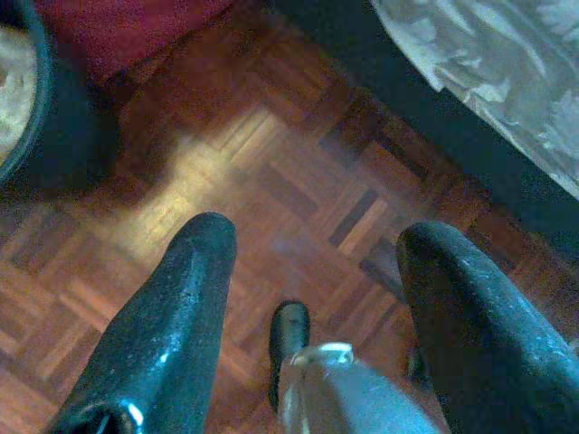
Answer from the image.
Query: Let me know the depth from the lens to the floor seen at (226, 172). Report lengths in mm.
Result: 650
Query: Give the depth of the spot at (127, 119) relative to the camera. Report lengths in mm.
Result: 633
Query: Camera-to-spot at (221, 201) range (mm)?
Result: 651
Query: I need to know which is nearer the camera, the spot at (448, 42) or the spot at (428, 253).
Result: spot at (428, 253)
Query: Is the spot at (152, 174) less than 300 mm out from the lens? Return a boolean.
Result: false
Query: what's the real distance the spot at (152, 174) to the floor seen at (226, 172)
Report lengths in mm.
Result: 129
